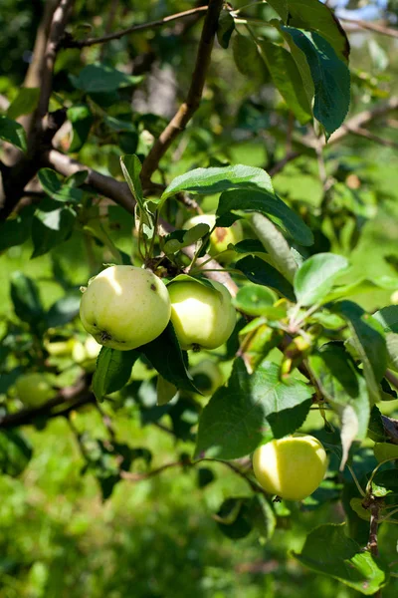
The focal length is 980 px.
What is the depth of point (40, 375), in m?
1.259
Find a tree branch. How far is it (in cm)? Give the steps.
Location: (125, 201)
Edges: (52, 149), (235, 285)
Size in the image = sqrt((235 - 52)^2 + (285 - 149)^2) = 228 px
True size: about 19.7 cm
Distance = focal length * true size / size in the image = 980 * 19.7 / 228 = 84.7 cm
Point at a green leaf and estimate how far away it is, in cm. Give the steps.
Location: (342, 392)
Edges: (327, 343), (343, 467)
Size in the image = sqrt((343 - 327)^2 + (467 - 343)^2) = 125 px
True size: about 7.9 cm
Distance = focal length * true size / size in the image = 980 * 7.9 / 125 = 61.9 cm
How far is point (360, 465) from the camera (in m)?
0.973
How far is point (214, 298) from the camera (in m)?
0.707
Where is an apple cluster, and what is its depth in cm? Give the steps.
Location: (152, 308)
Edges: (81, 302), (234, 316)
Size in the image = sqrt((234 - 81)^2 + (316 - 302)^2) = 154 px
True size: about 10.7 cm
Distance = focal length * true size / size in the image = 980 * 10.7 / 154 = 68.1 cm
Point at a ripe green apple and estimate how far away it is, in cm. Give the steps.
Location: (125, 307)
Edges: (81, 316), (169, 299)
Size in the image = sqrt((169 - 81)^2 + (316 - 299)^2) = 90 px
True size: about 6.2 cm
Distance = focal length * true size / size in the image = 980 * 6.2 / 90 = 67.5 cm
